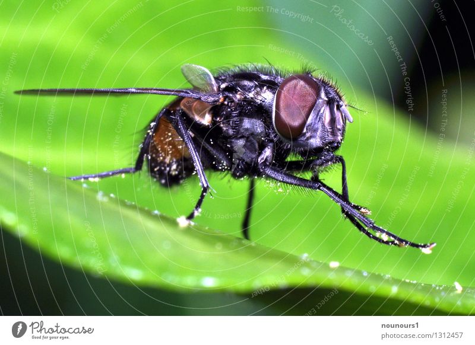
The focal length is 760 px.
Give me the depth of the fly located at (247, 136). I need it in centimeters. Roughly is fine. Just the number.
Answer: 2
